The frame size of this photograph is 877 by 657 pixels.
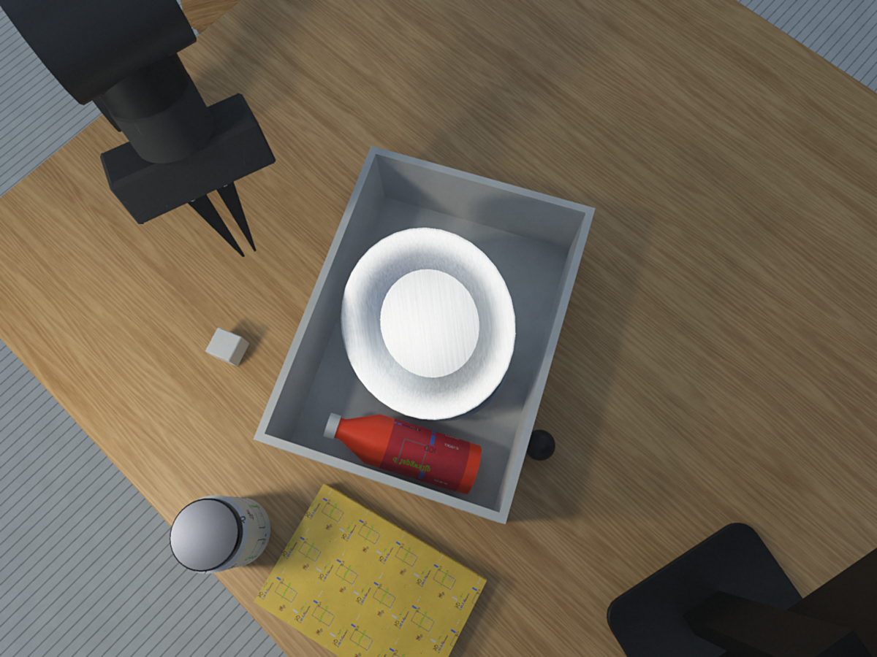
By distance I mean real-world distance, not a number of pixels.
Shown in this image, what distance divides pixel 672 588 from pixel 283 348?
58.7 cm

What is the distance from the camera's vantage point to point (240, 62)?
101.5cm

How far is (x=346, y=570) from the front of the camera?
775 mm

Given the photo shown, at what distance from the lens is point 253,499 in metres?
0.825

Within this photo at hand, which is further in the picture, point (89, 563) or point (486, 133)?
point (89, 563)

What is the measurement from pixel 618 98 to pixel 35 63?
200.3cm

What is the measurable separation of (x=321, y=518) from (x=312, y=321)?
24.6cm

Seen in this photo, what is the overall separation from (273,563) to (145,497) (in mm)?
191

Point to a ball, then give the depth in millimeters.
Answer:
[541, 445], 798 millimeters

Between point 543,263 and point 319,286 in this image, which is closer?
point 319,286

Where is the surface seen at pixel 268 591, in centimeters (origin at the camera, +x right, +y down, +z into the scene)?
(-20.6, 31.9, 77.0)

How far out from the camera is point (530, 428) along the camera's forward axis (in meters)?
0.725

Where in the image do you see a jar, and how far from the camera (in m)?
[219, 533], 0.700 m

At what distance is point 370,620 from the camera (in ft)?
2.491

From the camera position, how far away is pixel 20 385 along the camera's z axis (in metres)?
1.779

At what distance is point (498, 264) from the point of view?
90.7 cm

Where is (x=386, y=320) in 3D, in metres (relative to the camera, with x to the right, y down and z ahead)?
(-0.065, -0.011, 0.799)

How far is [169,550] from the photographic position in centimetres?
164.8

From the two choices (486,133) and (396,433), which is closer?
(396,433)
